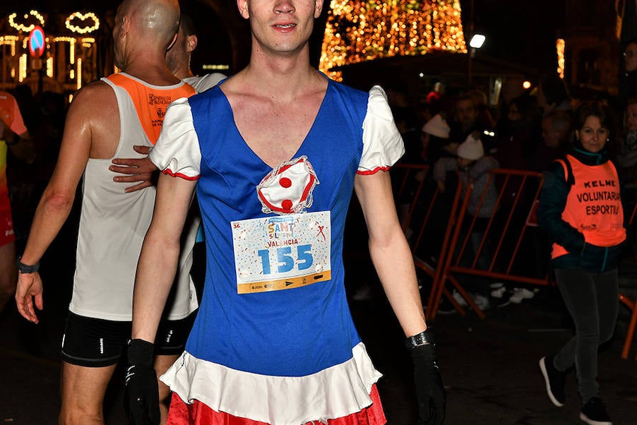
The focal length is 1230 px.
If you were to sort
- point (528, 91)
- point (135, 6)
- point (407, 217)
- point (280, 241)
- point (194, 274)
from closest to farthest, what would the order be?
point (280, 241)
point (135, 6)
point (194, 274)
point (407, 217)
point (528, 91)

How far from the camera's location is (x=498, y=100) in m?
38.0

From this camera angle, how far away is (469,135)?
10670 millimetres

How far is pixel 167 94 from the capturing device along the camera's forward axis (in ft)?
15.0

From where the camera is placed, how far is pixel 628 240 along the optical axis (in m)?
8.04

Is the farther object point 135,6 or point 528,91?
point 528,91

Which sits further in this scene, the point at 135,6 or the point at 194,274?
the point at 194,274

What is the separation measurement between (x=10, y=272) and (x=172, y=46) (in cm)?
249

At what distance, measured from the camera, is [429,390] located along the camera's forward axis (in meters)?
3.29

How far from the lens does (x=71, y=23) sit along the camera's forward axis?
31830mm

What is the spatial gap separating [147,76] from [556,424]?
332cm

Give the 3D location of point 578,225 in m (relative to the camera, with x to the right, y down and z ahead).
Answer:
(1.43, 0.07, 6.78)

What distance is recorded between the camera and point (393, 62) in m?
25.7

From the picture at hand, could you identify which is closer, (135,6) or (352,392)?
(352,392)

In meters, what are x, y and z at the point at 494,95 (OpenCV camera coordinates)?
(5.54, -3.68, 38.71)

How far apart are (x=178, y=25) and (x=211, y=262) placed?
1.66m

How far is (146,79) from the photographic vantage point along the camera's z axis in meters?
4.55

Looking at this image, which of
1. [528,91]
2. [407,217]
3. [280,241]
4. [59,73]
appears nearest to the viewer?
[280,241]

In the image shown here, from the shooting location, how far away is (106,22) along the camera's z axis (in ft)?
107

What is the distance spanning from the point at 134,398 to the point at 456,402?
4.22 m

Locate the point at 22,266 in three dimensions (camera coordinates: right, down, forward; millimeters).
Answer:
(-1064, 195, 4391)

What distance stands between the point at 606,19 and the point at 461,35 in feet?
143

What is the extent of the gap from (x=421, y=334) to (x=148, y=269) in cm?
76
